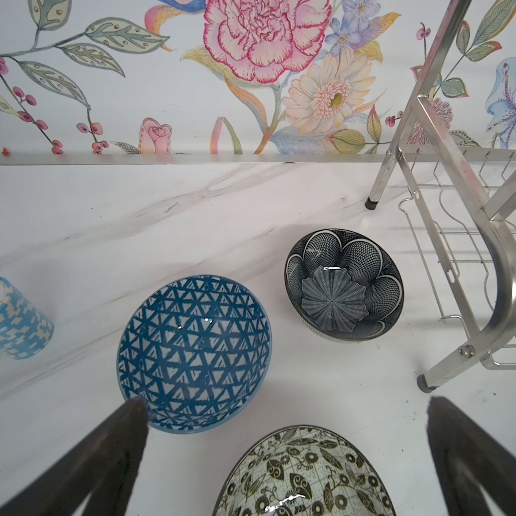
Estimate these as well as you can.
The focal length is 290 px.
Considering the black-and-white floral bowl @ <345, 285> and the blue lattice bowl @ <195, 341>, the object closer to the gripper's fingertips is the blue lattice bowl.
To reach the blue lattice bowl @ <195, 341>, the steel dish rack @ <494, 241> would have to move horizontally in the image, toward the left.
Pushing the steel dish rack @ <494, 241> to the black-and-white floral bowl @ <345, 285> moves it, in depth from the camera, farther
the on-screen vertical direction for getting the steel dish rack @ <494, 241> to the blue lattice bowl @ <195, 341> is down
